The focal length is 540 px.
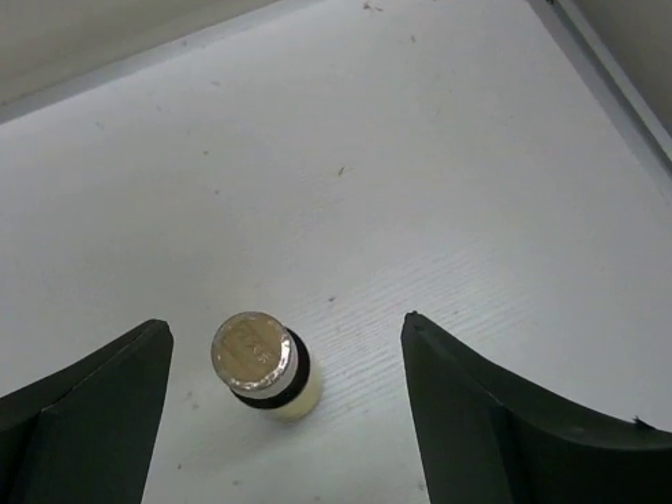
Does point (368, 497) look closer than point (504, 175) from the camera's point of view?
Yes

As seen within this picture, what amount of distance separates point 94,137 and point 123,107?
0.031 m

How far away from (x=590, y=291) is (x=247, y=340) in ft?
0.823

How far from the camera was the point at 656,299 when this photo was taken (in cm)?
34.5

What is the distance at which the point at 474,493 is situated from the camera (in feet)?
0.295

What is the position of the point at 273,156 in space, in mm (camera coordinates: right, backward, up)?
(-44, -374, 67)

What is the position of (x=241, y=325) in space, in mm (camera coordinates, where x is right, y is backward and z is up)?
(-33, -184, -25)

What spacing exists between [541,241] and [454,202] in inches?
2.40

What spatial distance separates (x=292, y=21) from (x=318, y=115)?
86 millimetres

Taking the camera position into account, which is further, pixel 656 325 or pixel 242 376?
pixel 656 325

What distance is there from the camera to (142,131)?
380 millimetres

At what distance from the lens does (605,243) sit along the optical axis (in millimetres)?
356

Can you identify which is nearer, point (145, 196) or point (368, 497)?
point (368, 497)

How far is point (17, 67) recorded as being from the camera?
37.5cm

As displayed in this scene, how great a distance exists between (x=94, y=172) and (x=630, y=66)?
0.407m

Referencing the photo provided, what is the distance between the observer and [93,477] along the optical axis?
0.305 ft

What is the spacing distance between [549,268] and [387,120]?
148 mm

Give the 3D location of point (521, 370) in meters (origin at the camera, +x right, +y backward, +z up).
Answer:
(0.111, -0.329, -0.072)

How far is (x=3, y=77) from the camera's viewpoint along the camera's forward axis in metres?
0.378

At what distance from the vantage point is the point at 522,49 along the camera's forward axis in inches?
15.87

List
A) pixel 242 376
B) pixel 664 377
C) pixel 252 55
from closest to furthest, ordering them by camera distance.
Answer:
pixel 242 376 < pixel 664 377 < pixel 252 55

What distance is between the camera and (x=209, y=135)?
0.379m

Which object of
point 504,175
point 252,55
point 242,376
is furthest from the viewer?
point 252,55
